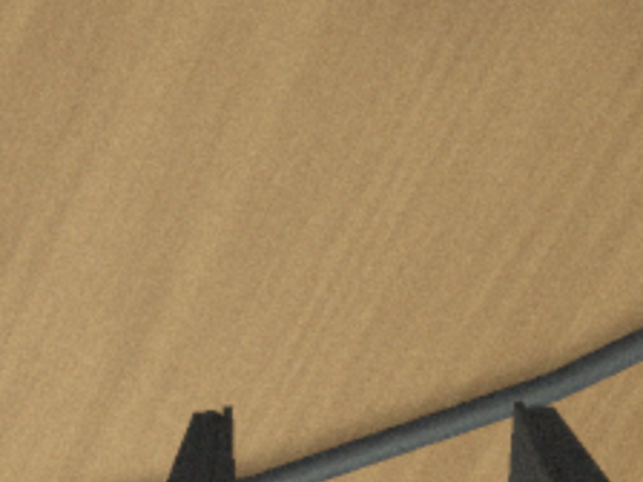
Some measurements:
Q: The spot at pixel (549, 136) — depth, in inches?
A: ~7.5 inches
Q: how far is the spot at pixel (377, 371) from the spot at pixel (549, 136) in real life
Use inches.
A: ~2.3 inches
Q: Find the depth of the spot at pixel (242, 196). Use inches.
A: ~7.6 inches
Q: Find out if the spot at pixel (423, 185) is farther than 3.7 inches from the camera
(Y/N)
A: Y
Q: Estimate depth: the spot at pixel (377, 371). Use inches.
A: ~8.1 inches
